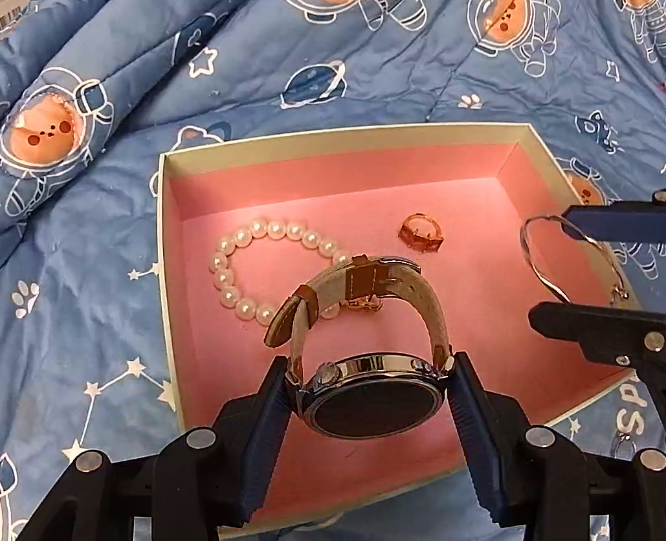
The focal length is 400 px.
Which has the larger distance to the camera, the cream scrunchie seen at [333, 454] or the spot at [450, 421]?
Can't see any cream scrunchie.
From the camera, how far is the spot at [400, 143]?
About 7.5 inches.
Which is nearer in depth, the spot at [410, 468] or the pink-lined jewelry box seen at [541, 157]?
The spot at [410, 468].
